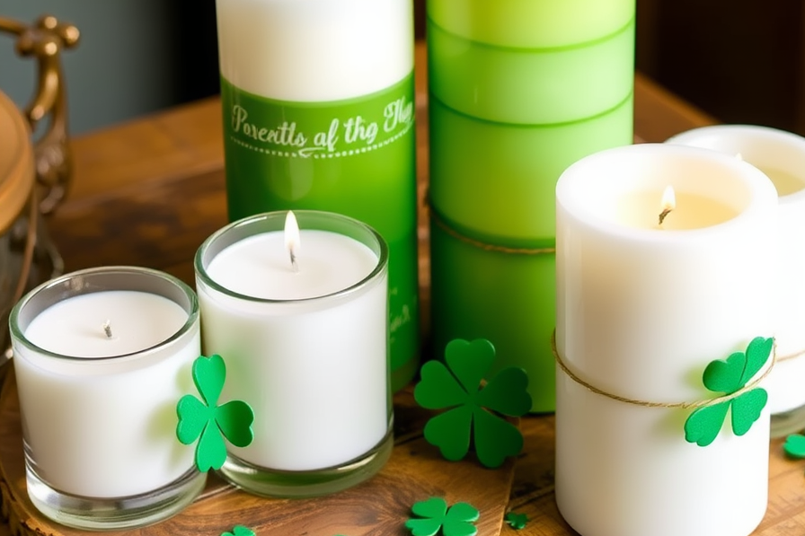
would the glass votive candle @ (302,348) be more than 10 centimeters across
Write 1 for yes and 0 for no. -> 0
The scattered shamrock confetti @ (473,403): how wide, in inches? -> 1.5 inches
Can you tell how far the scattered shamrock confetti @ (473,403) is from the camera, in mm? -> 840 millimeters
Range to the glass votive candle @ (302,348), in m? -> 0.788 meters
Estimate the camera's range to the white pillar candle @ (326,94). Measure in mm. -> 821 millimeters
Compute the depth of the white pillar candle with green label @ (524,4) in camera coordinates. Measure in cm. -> 82.3 centimeters
